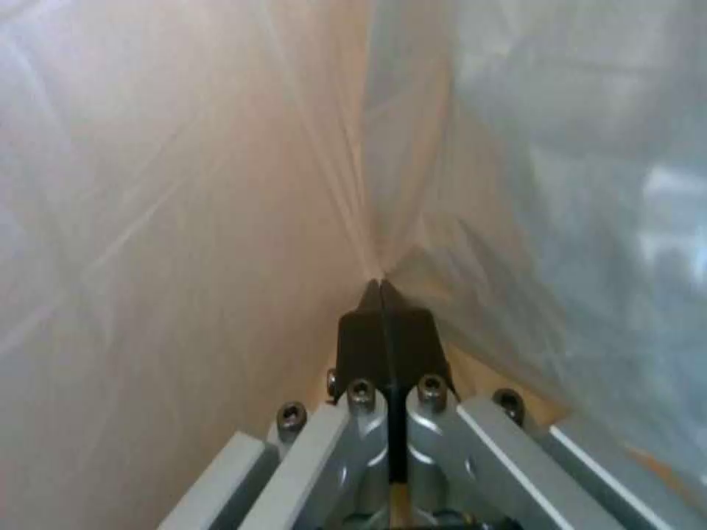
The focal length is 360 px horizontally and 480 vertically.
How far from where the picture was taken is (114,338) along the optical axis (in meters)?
0.123

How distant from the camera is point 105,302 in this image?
125 mm

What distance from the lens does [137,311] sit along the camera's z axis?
0.126 meters
